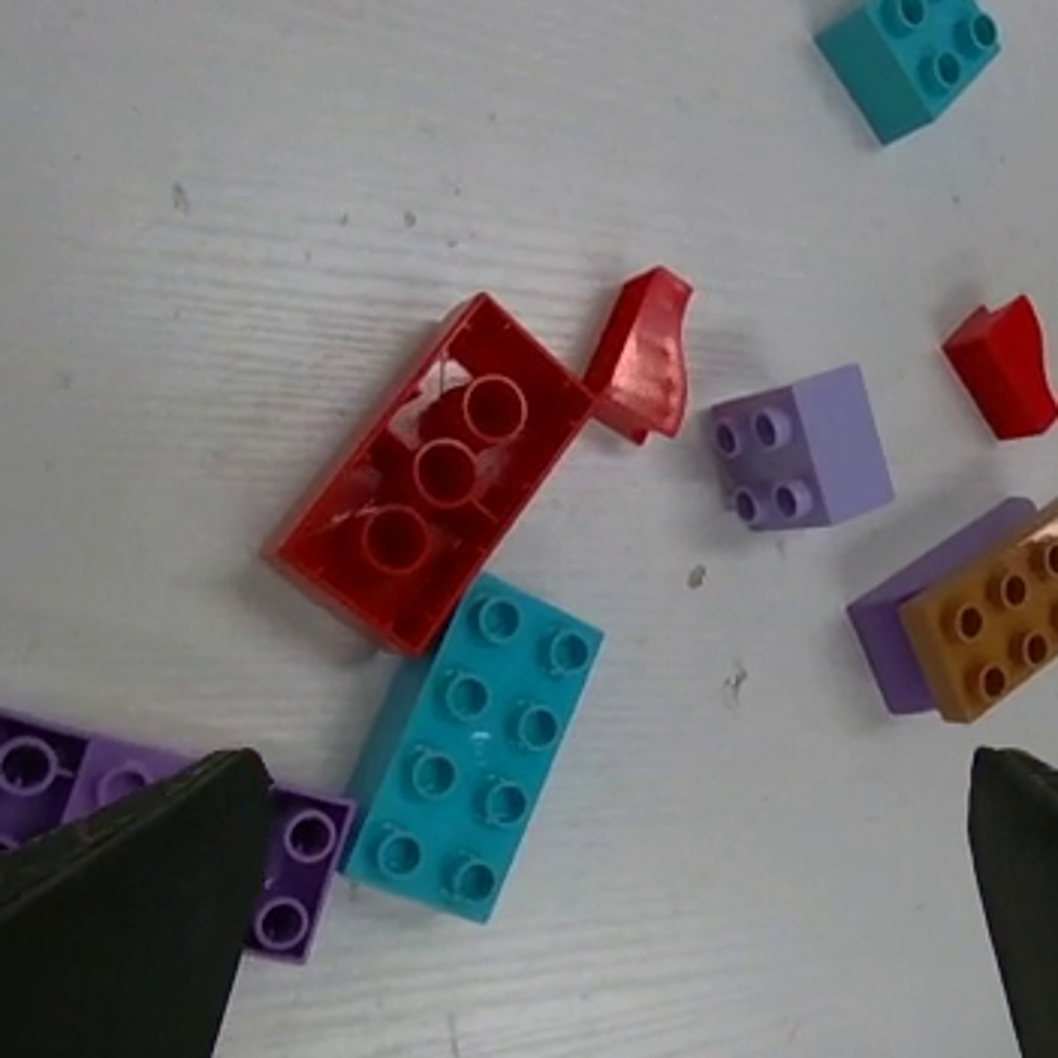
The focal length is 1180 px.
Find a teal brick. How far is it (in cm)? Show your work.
Location: (471, 727)
Endpoints: (403, 894), (525, 595)
Size in the image = √((525 - 403)² + (894 - 595)²) = 323 px
Actual size ≈ 6.2 cm
Distance from the camera = focal length × actual size / size in the image = 1180 × 6.2 / 323 = 22.7 cm
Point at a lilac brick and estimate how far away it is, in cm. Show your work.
Location: (800, 447)
Endpoints: (725, 480), (875, 434)
Size in the image = √((875 - 725)² + (480 - 434)²) = 157 px
Actual size ≈ 3.7 cm
Distance from the camera = focal length × actual size / size in the image = 1180 × 3.7 / 157 = 27.8 cm
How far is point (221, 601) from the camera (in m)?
0.223
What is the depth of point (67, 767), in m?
0.199
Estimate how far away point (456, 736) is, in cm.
22.9
